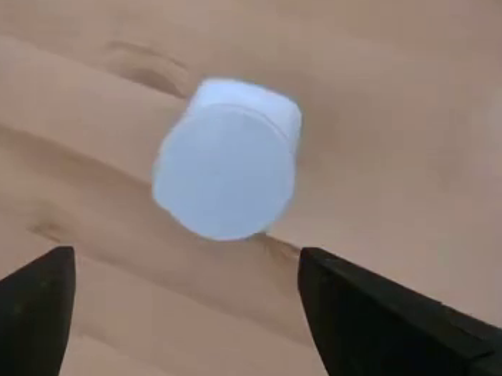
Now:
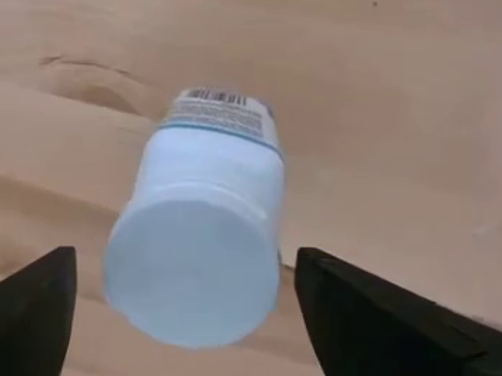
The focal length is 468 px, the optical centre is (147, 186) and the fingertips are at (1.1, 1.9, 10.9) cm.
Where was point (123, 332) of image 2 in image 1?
[138, 294]
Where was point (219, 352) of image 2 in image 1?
[225, 322]
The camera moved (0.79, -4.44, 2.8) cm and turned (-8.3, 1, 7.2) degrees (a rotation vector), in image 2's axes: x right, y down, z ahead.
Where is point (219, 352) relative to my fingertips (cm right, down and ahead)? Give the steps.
Match in image 1: (225, 322)
Lens distortion: small
With the camera's turn undone = (225, 322) rotated by (8.3, -1, -7.2) degrees = (226, 241)
Disparity in y = 241 - 352 = -111 px
Pixels from centre = 241 - 186 = 55 px
Depth = (focal length * move down - pixels from centre * move ahead) / disparity = (468 * (-4.44) - 55 * 2.8) / (-111) = (-2077.92 - 154) / (-111) = -2231.92 / (-111) = 20.1 cm
Right of the camera = (x - centre x) * depth / focal length = (219 - 147) * 20.1 / 468 = 3.1 cm
Down from the camera = (y - centre y) * depth / focal length = (352 - 186) * 20.1 / 468 = 7.1 cm
From the fingertips = (right, down, depth) - fingertips = (3.1, 7.1, 20.1) - (1.1, 1.9, 10.9) = (2.0, 5.2, 9.2) cm
Between the fingers? no
